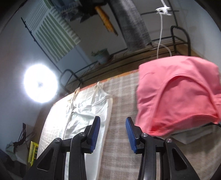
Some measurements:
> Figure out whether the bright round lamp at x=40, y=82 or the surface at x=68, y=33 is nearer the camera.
The bright round lamp at x=40, y=82.
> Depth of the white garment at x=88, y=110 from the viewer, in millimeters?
328 mm.
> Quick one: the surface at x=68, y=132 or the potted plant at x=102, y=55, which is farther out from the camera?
The potted plant at x=102, y=55.
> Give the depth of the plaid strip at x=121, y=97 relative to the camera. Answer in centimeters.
29.2 cm.
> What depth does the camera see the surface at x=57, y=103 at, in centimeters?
58.1 cm.
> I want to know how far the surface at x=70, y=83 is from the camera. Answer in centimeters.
108.2 cm.
